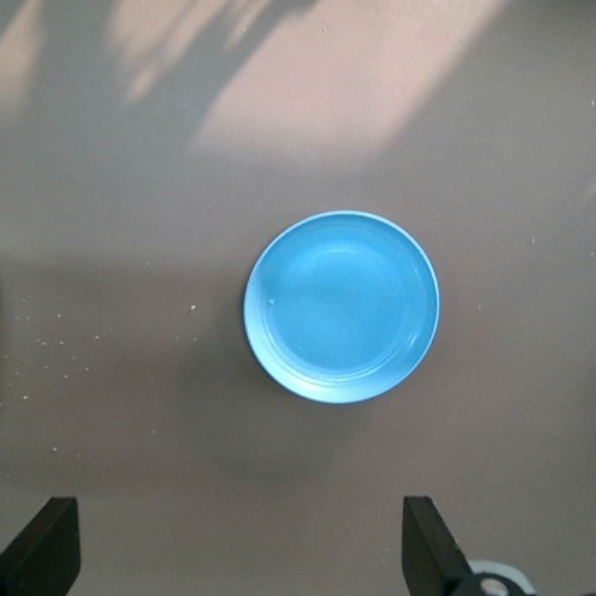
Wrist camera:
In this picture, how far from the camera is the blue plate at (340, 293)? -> about 56.9 cm
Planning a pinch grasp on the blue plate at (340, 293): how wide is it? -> about 19.9 cm
